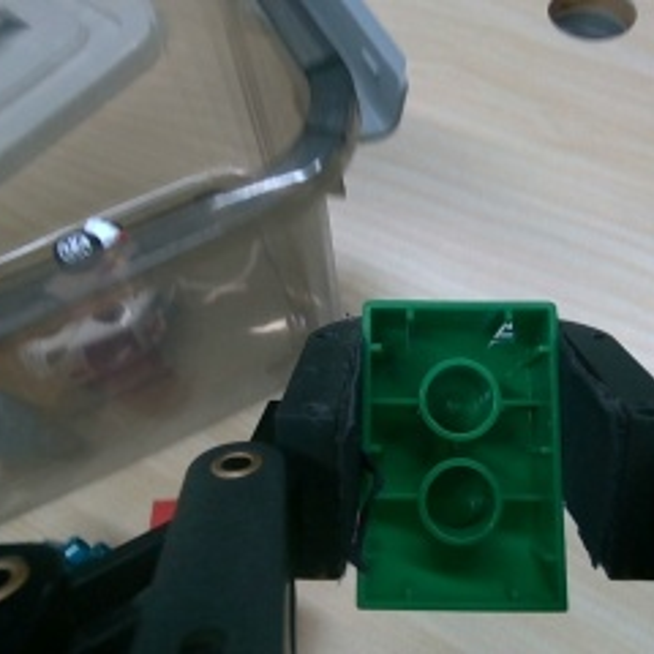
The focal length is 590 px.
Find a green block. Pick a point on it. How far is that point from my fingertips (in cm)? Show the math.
Where the fingertips would meet: pixel (451, 361), depth ~ 11.2 cm
Green block: pixel (464, 551), depth ~ 8.6 cm
Ahead = object depth - fingertip depth = 8.6 - 11.2 = -2.6 cm
Right of the fingertips ~ 0.0 cm
Down from the fingertips ~ 2.6 cm
Distance = sqrt(ahead**2 + right**2 + down**2) = sqrt((-2.6)**2 + 0.0**2 + 2.6**2) = 3.7 cm
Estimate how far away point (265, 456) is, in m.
0.069
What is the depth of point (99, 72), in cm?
32.7
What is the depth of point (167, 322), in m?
0.161
